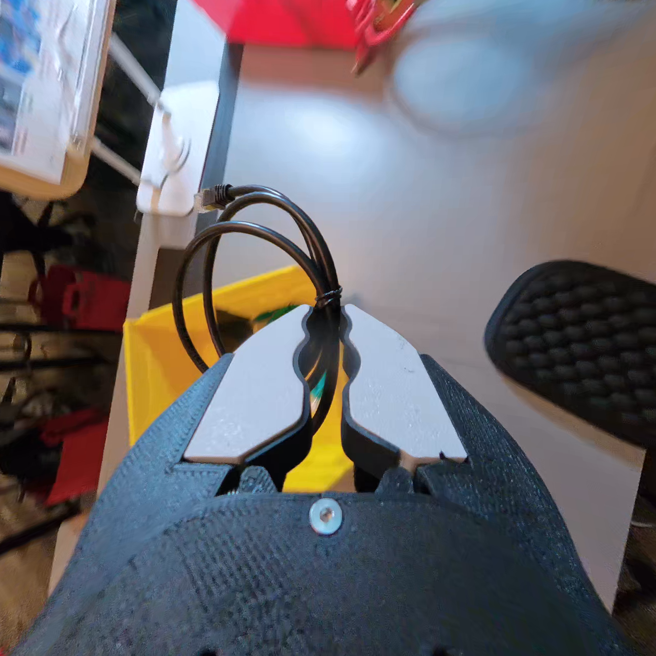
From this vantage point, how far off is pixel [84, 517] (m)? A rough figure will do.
0.51 meters, roughly.
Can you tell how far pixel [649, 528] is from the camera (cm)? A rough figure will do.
73 centimeters.
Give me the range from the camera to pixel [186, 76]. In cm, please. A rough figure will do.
Looks like 51 centimeters.
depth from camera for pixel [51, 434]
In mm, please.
Looks like 1492 millimeters.
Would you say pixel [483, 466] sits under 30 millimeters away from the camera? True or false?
False.
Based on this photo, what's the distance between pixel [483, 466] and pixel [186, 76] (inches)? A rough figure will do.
29 inches
